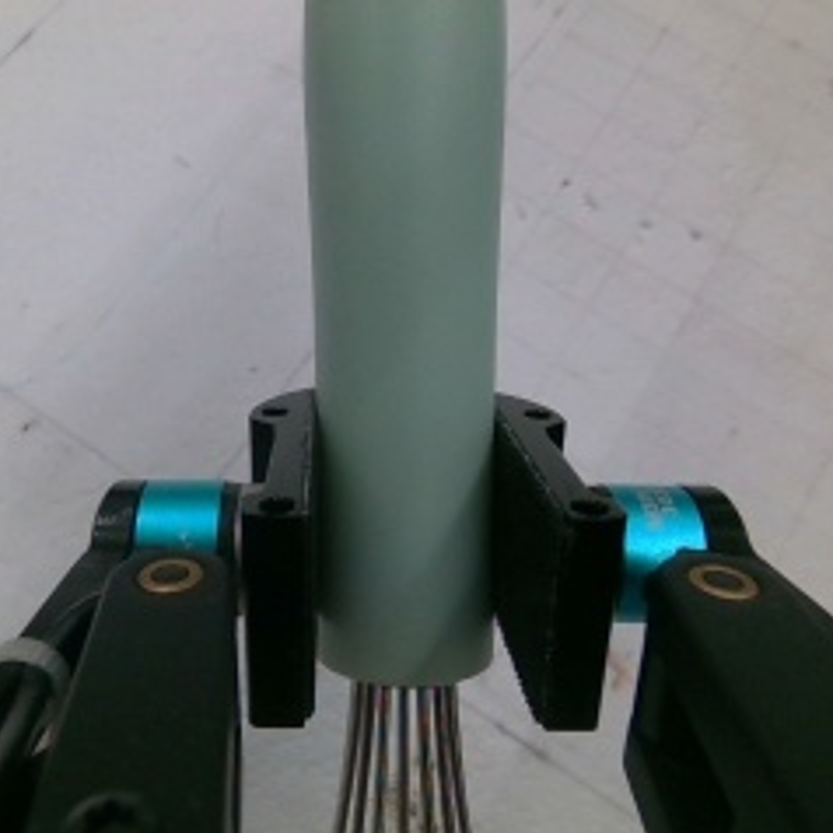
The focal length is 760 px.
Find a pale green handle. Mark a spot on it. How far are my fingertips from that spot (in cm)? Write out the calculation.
Where the fingertips would meet: at (390, 470), depth ≈ 11.4 cm
Pale green handle: at (404, 57), depth ≈ 8.1 cm
Forward = object depth − fingertip depth = 8.1 − 11.4 = -3.3 cm
Right of the fingertips ≈ -0.1 cm
Down from the fingertips ≈ -4.6 cm
Total distance = √(forward² + right² + down²) = √((-3.3)² + (-0.1)² + (-4.6)²) = 5.7 cm
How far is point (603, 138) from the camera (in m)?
0.222
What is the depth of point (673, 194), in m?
0.217
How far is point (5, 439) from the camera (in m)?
0.189
